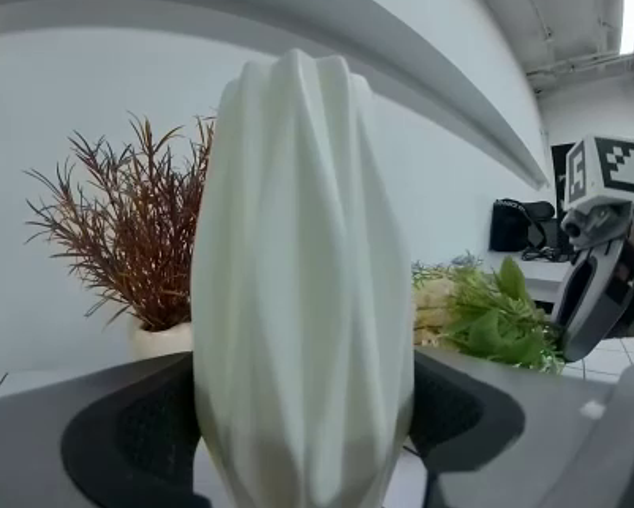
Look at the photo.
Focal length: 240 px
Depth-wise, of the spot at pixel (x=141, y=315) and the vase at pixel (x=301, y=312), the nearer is the vase at pixel (x=301, y=312).
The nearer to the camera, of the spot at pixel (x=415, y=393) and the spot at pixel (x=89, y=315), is the spot at pixel (x=415, y=393).
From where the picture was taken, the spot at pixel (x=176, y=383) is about 0.07 m away.
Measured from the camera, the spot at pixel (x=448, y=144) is 0.94 m away.
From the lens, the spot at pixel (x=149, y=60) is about 0.30 m away.
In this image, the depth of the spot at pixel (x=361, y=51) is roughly 0.61 m.
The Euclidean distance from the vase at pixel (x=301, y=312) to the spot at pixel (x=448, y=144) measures 1.17 m.
